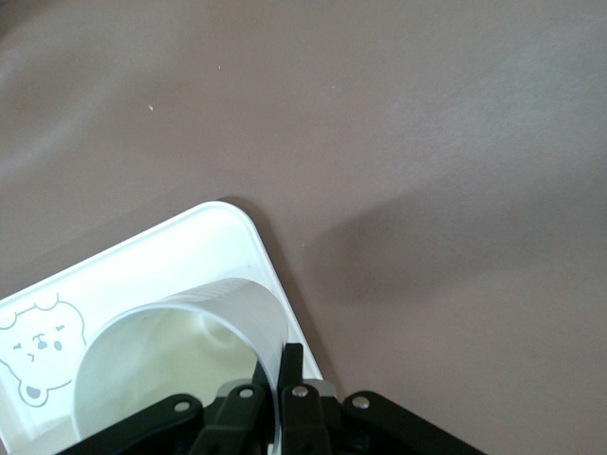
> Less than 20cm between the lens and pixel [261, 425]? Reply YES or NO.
YES
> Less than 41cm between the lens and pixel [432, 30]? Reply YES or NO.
YES
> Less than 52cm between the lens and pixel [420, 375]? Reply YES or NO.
YES
